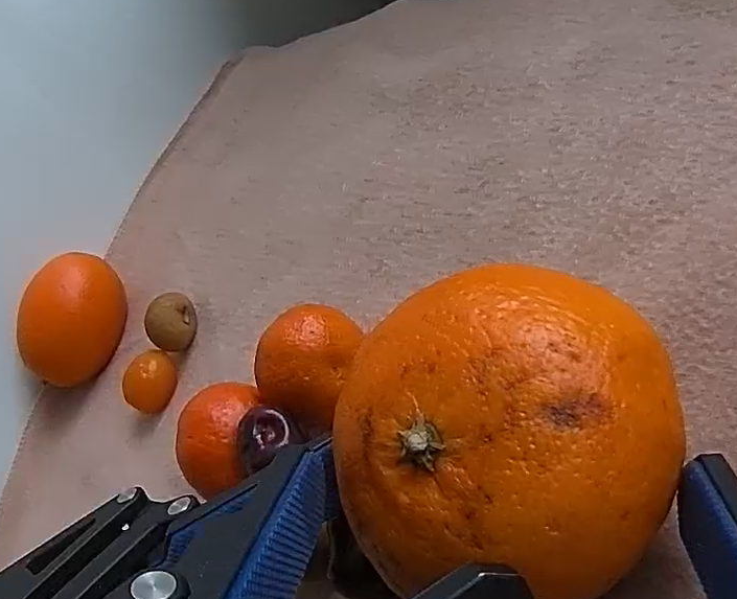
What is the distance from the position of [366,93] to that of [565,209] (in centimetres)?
13.7

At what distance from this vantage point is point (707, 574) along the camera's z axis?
0.09 metres

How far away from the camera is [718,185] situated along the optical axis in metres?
0.15

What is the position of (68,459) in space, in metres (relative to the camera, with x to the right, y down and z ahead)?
(-0.170, 0.087, 0.324)

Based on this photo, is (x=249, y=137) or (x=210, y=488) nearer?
(x=210, y=488)

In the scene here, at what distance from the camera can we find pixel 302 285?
24.6 centimetres

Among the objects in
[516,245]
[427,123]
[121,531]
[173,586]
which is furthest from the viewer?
[427,123]

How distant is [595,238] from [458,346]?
0.08m

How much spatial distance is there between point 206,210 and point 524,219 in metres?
0.20

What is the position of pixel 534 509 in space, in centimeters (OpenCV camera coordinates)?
(2.5, 3.3, 9.6)

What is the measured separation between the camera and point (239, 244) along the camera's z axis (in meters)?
0.29

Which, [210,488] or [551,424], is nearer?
[551,424]

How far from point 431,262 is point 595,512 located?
0.12 m

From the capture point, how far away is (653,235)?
15.3 centimetres

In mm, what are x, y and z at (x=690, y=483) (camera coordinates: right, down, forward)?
(56, 33, 100)

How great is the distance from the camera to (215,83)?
1.388 ft

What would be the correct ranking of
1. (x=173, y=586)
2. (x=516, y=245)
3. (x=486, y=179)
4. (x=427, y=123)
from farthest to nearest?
(x=427, y=123)
(x=486, y=179)
(x=516, y=245)
(x=173, y=586)

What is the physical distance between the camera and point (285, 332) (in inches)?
7.46

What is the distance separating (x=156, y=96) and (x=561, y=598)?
0.40 meters

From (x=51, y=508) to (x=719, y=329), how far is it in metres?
0.34

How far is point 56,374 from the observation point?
12.94 inches

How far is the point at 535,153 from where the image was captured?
19.5 centimetres

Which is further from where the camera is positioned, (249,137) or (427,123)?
(249,137)
